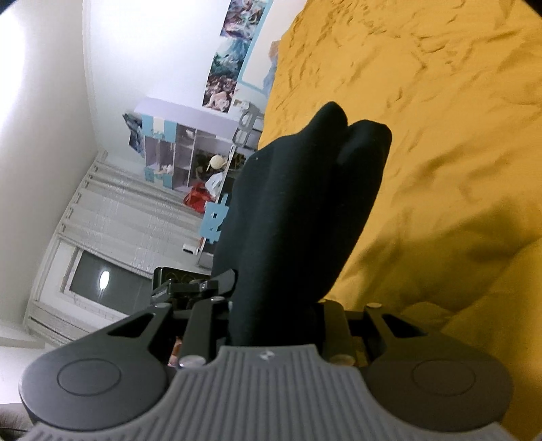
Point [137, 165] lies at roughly 3.1 m from the camera.
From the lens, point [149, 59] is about 1.9 m away.
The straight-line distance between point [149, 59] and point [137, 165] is 1.6 m.
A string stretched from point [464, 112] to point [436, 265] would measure 0.2 m.
